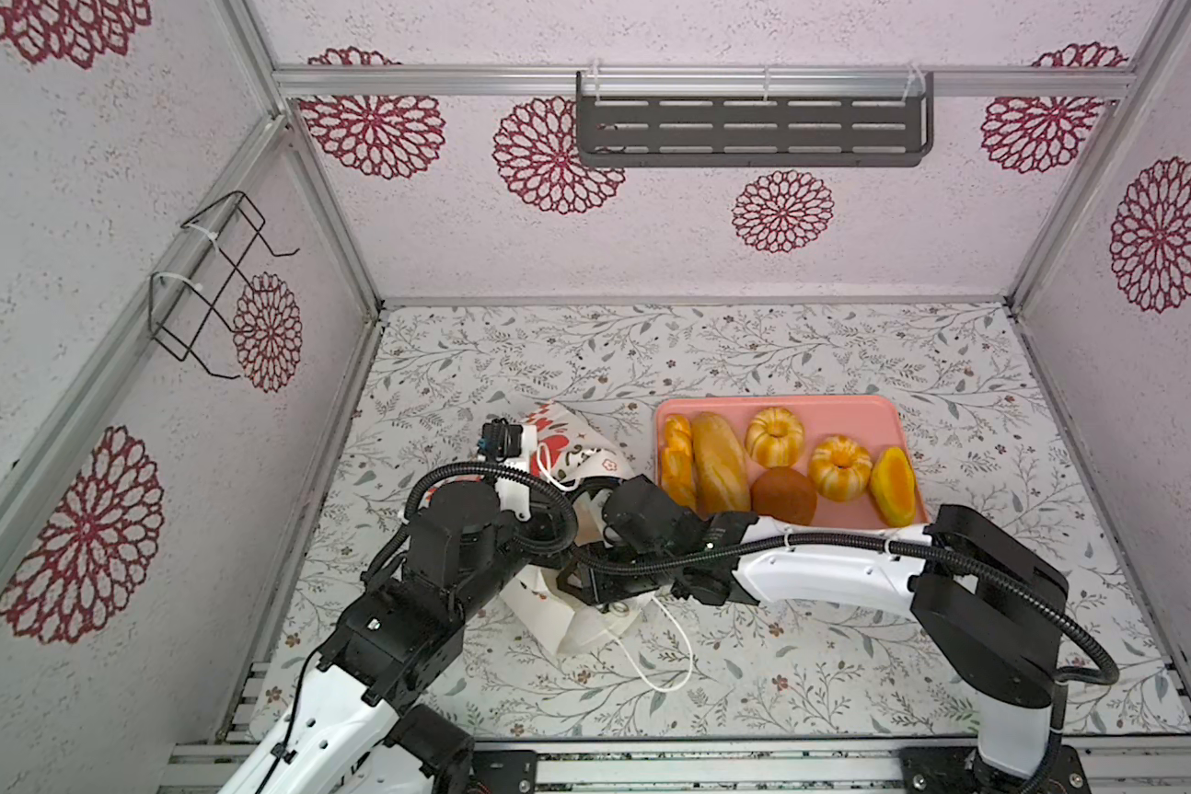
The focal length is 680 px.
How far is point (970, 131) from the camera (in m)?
1.033
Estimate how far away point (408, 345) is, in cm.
118.4
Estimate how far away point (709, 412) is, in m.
1.060
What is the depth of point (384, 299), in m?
1.275
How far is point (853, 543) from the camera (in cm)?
55.1
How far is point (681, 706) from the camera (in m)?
0.814
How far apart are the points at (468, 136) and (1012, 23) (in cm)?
77.4
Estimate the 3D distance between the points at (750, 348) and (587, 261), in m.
0.328
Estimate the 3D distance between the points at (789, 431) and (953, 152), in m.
0.505
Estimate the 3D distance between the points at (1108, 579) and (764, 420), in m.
0.501
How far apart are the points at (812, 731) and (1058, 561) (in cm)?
41.8
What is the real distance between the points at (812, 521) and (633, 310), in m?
0.498
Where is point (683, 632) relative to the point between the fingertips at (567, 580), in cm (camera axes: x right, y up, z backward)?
14.2, -8.0, -4.1
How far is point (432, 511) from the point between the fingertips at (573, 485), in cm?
22.4
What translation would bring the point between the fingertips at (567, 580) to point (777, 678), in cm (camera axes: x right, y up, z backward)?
25.5, -12.1, -0.5
